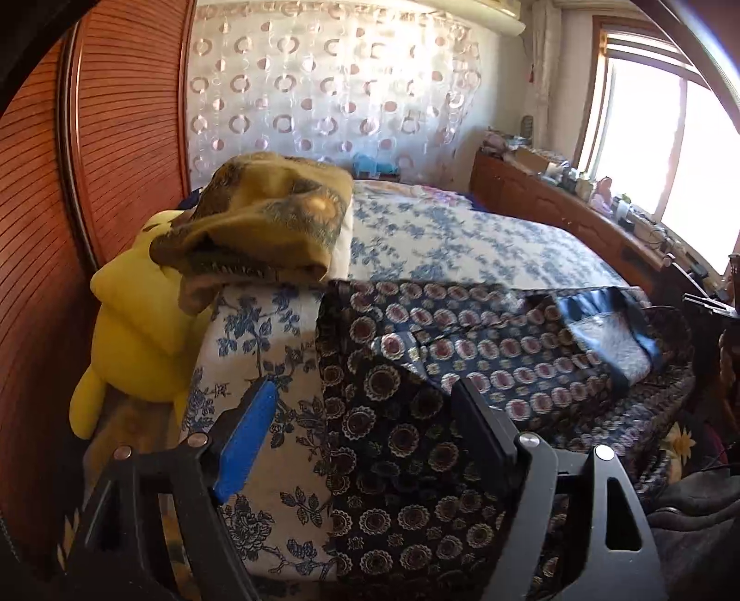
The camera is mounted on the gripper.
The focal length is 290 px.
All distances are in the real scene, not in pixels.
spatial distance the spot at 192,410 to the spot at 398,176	2.020m
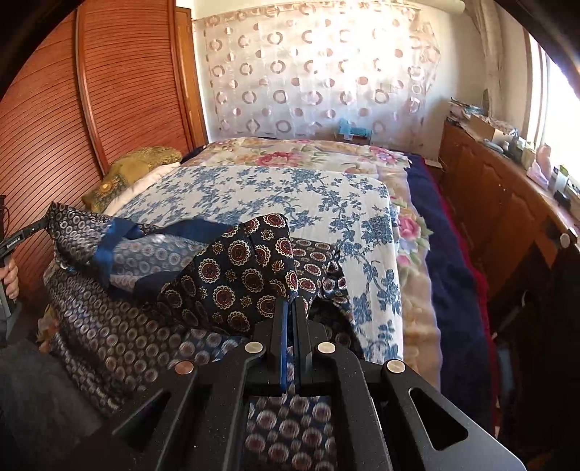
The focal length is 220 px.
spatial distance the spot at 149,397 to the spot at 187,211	0.289m
